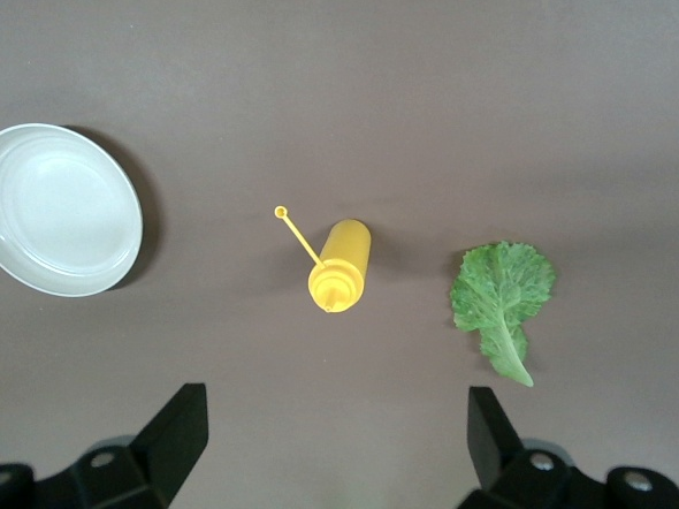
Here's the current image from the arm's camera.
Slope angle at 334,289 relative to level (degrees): 19°
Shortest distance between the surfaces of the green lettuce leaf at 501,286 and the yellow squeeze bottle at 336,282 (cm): 10.4 cm
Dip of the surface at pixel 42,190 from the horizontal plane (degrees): 1°
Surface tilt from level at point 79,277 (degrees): 25°
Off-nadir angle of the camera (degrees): 20°
